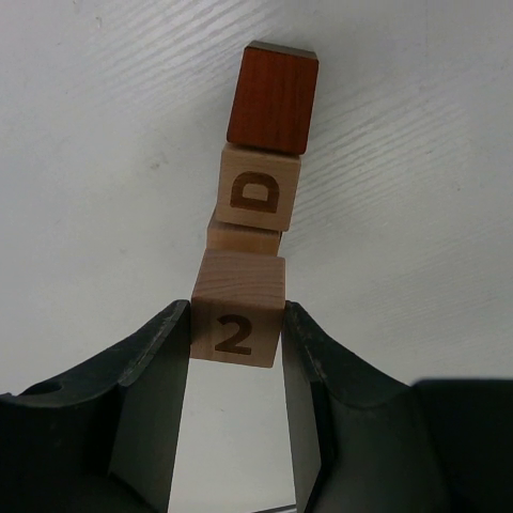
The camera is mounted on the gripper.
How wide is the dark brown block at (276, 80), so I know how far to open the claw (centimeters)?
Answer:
Around 2.9 centimetres
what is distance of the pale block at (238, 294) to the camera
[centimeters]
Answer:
Around 14.0 centimetres
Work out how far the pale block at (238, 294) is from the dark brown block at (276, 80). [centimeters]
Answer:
Around 8.2 centimetres
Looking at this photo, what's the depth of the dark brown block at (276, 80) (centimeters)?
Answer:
Around 15.6 centimetres
